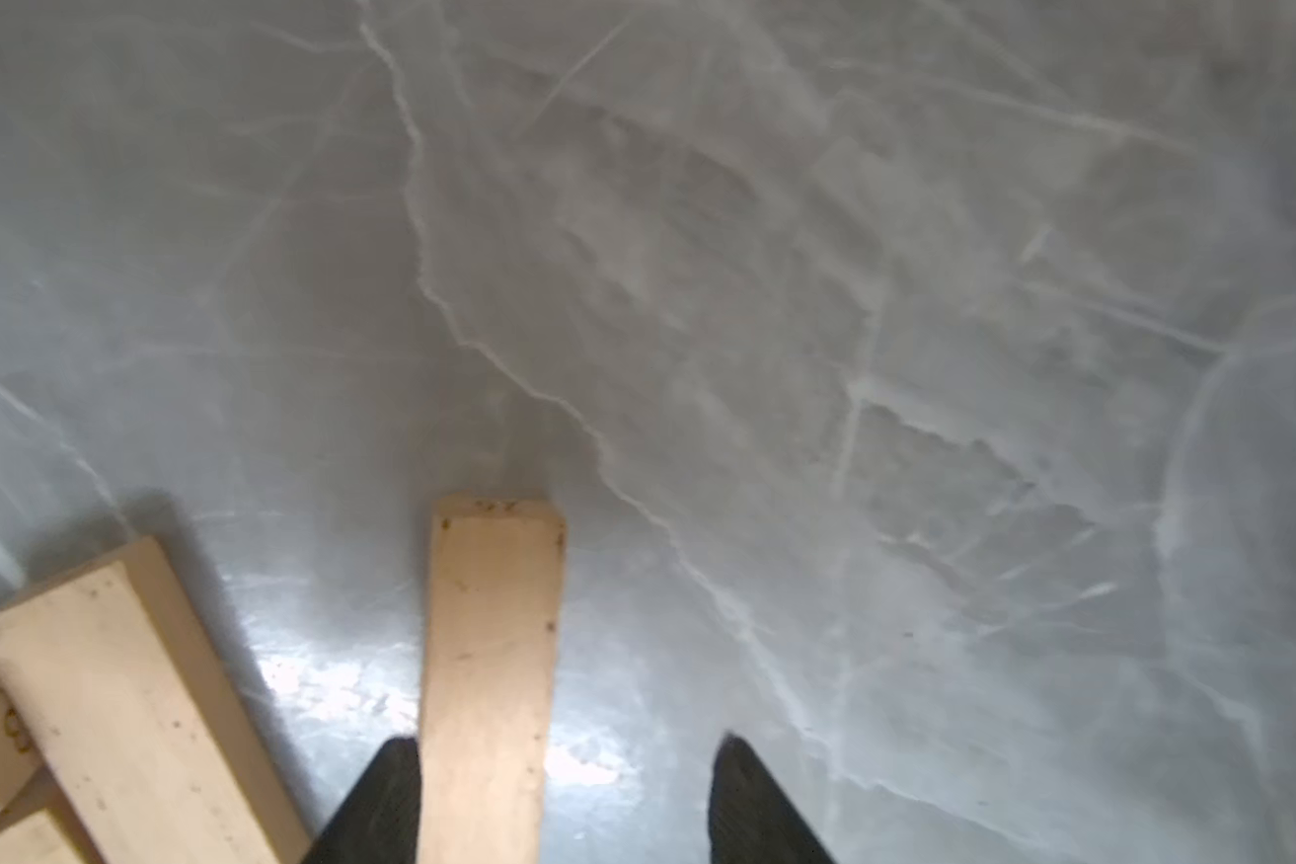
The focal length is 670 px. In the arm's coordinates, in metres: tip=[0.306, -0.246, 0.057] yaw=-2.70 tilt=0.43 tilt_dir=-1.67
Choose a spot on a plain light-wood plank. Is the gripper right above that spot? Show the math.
Plain light-wood plank: pixel (496, 558)
Spot straight below the gripper: (525, 675)
Error right in the picture ~ -0.005 m
Error up in the picture ~ 0.022 m
Picture right, in the arm's axes = (cos(yaw), sin(yaw)) = (cos(-2.70), sin(-2.70)) = (-0.904, -0.427)
Picture up, in the arm's axes = (-sin(yaw), cos(yaw)) = (0.427, -0.904)
Move = error right * picture right + error up * picture up = -0.005 * (-0.904, -0.427) + 0.022 * (0.427, -0.904) = (0.014, -0.018) m
Target = tip + move = (0.306, -0.246) + (0.014, -0.018) = (0.320, -0.264) m
Length of the move = sqrt(0.014**2 + (-0.018)**2) = 0.023 m
Lined up (within 0.02 m)? 0.023 >= 0.02, so no
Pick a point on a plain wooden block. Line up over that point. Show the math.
Plain wooden block: pixel (101, 657)
Spot straight below the gripper: (525, 675)
Error right in the picture ~ -0.070 m
Error up in the picture ~ 0.010 m
Picture right, in the arm's axes = (cos(yaw), sin(yaw)) = (cos(-2.70), sin(-2.70)) = (-0.904, -0.427)
Picture up, in the arm's axes = (-sin(yaw), cos(yaw)) = (0.427, -0.904)
Move = error right * picture right + error up * picture up = -0.070 * (-0.904, -0.427) + 0.010 * (0.427, -0.904) = (0.068, 0.021) m
Target = tip + move = (0.306, -0.246) + (0.068, 0.021) = (0.374, -0.225) m
Length of the move = sqrt(0.068**2 + 0.021**2) = 0.071 m
Lined up to begin with (within 0.02 m)? 0.071 >= 0.02, so no
